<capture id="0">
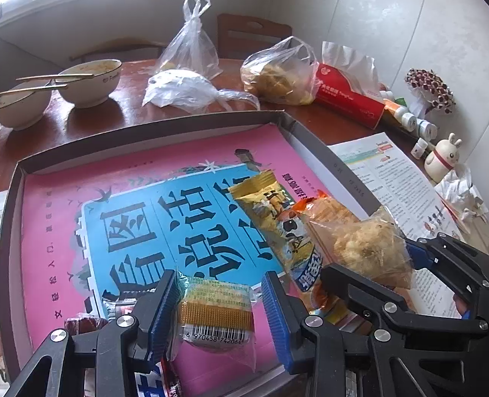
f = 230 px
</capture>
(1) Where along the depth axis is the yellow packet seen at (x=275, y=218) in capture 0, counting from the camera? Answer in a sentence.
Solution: The yellow packet seen at (x=275, y=218) in capture 0 lies at roughly 15.2 centimeters from the camera.
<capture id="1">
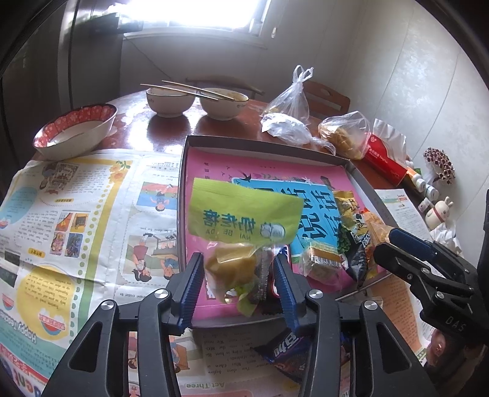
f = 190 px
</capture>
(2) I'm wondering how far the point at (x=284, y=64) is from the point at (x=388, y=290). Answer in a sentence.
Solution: A straight line from the point at (x=388, y=290) to the point at (x=284, y=64) would be 135.4 centimeters long.
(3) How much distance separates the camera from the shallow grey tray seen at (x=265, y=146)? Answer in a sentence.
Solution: The shallow grey tray seen at (x=265, y=146) lies at roughly 27.6 centimeters from the camera.
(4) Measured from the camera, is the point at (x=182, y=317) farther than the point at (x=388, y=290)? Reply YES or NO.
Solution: NO
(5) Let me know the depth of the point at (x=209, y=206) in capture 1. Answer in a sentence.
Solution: From the lens, the point at (x=209, y=206) in capture 1 is about 12.1 centimeters away.
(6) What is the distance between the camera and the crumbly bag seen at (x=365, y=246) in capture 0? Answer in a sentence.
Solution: The crumbly bag seen at (x=365, y=246) in capture 0 sits 12.7 centimeters from the camera.
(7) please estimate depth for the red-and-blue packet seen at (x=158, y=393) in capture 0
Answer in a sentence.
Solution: The red-and-blue packet seen at (x=158, y=393) in capture 0 is at a depth of 8.0 centimeters.
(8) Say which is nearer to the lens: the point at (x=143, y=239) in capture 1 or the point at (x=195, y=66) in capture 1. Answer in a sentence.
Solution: Of the point at (x=143, y=239) in capture 1 and the point at (x=195, y=66) in capture 1, the shallower in depth is the point at (x=143, y=239) in capture 1.
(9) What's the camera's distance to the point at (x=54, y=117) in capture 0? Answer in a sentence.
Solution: The point at (x=54, y=117) in capture 0 appears at a camera distance of 26.3 centimeters.
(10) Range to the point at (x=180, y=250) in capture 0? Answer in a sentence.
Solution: The camera is separated from the point at (x=180, y=250) in capture 0 by 15.7 centimeters.
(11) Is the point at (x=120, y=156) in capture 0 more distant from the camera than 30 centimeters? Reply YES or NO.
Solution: NO
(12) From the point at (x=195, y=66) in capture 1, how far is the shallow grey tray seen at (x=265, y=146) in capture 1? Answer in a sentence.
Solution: The distance separating the point at (x=195, y=66) in capture 1 and the shallow grey tray seen at (x=265, y=146) in capture 1 is roughly 107.4 centimeters.
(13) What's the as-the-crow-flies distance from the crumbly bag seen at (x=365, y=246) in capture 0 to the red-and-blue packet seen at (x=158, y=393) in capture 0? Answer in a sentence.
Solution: Taking depth into account, the crumbly bag seen at (x=365, y=246) in capture 0 and the red-and-blue packet seen at (x=158, y=393) in capture 0 are 14.1 centimeters apart.
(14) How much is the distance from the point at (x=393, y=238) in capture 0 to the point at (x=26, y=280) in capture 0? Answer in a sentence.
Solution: The actual distance between the point at (x=393, y=238) in capture 0 and the point at (x=26, y=280) in capture 0 is close to 25.3 centimeters.
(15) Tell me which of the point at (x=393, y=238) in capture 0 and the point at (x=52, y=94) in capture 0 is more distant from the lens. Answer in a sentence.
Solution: Given the point at (x=393, y=238) in capture 0 and the point at (x=52, y=94) in capture 0, the farther one from the lens is the point at (x=52, y=94) in capture 0.
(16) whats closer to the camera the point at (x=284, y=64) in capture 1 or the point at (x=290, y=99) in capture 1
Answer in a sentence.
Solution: For the point at (x=284, y=64) in capture 1 versus the point at (x=290, y=99) in capture 1, closer to the camera is the point at (x=290, y=99) in capture 1.
